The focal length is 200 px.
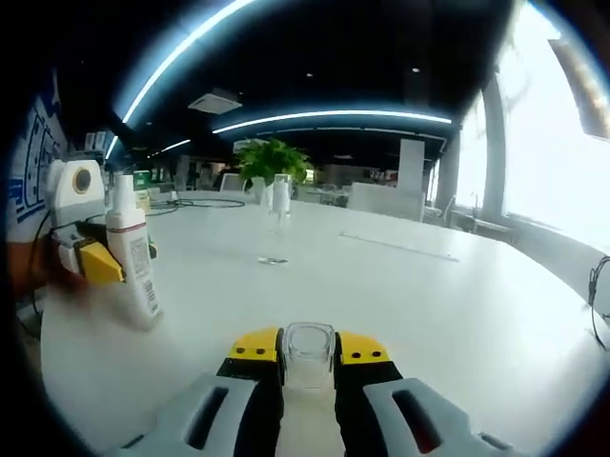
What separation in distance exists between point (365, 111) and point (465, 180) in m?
2.192

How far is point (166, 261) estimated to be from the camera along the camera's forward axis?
0.225 metres

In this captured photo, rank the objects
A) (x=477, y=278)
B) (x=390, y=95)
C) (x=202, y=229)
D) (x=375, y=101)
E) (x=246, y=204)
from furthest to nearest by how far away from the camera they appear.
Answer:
1. (x=375, y=101)
2. (x=390, y=95)
3. (x=246, y=204)
4. (x=202, y=229)
5. (x=477, y=278)

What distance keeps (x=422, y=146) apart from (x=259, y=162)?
4884 millimetres

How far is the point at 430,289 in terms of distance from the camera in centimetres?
23.2

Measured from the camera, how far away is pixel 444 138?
3677 millimetres

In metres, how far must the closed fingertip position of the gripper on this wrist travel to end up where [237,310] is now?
0.087

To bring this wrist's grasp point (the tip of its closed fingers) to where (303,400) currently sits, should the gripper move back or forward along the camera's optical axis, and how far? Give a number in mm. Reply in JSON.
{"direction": "back", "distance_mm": 42}

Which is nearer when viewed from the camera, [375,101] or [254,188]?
[254,188]

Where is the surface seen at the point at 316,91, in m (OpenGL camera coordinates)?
(0.053, 2.458, -2.832)

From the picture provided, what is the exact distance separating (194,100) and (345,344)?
14.748ft

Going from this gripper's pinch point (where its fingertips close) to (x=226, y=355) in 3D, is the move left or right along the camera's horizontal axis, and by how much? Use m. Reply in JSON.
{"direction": "left", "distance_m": 0.070}

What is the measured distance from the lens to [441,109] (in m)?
2.494

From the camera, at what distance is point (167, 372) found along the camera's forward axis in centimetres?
7.8

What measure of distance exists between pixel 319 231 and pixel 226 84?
3.600 metres

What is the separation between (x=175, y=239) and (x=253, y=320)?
0.902 feet

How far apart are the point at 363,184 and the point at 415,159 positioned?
4162 millimetres

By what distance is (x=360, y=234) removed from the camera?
51.3 cm

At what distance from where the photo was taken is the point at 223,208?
746 millimetres

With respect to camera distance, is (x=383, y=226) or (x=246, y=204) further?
(x=246, y=204)

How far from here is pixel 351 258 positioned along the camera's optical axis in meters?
0.333

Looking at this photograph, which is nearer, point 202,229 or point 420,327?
point 420,327

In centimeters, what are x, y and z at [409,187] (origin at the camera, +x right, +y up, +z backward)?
(234.9, 118.5, -448.9)

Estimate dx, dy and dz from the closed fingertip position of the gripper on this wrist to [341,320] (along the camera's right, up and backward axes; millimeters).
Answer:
(13, -20, -40)

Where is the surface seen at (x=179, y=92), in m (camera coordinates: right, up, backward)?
(-2.491, 2.649, -2.413)

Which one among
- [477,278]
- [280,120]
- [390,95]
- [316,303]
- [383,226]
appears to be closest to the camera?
[316,303]

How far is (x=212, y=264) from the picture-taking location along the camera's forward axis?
9.67 inches
